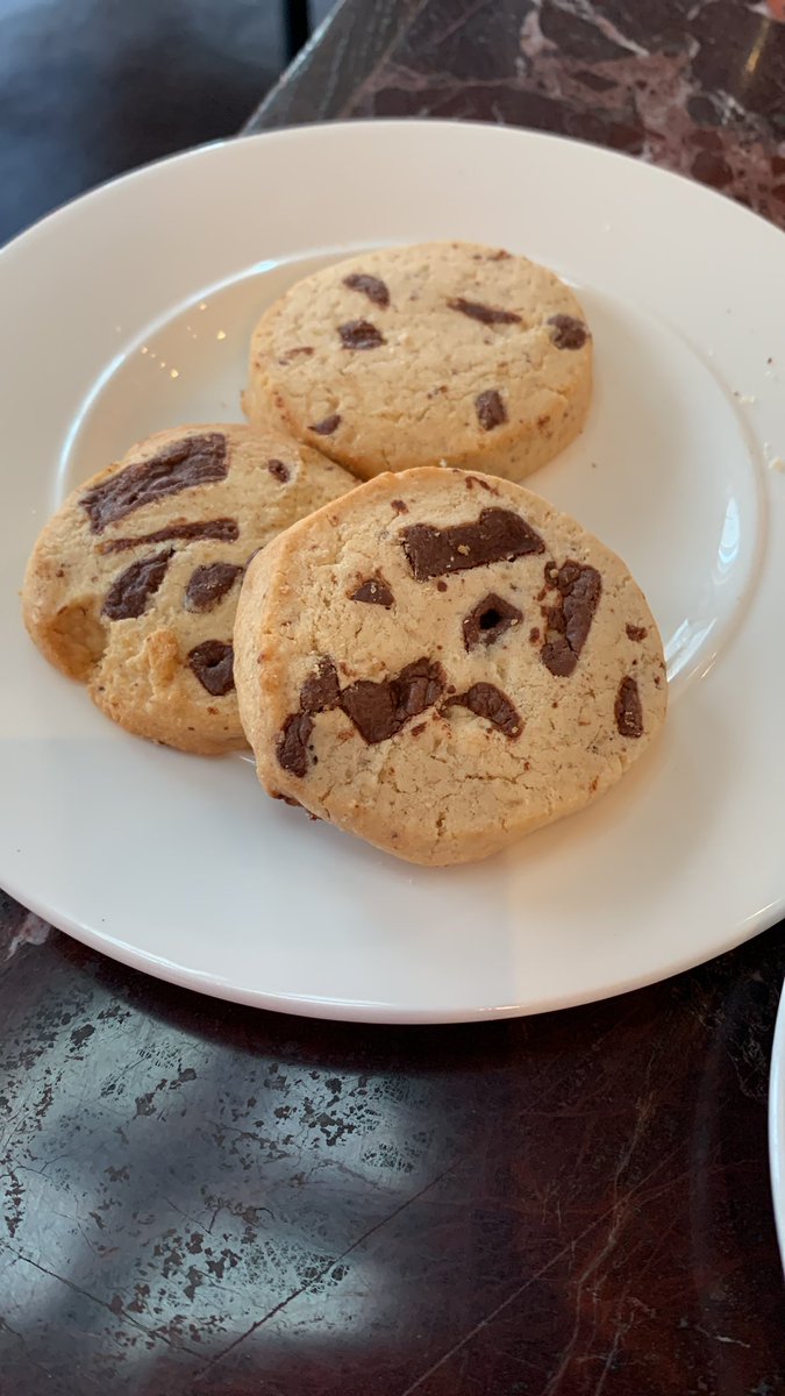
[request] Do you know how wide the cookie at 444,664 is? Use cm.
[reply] 6.3
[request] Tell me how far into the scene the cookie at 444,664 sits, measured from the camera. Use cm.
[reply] 20.2
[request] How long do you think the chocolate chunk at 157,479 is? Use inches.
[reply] 1.0
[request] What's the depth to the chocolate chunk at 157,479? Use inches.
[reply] 8.9
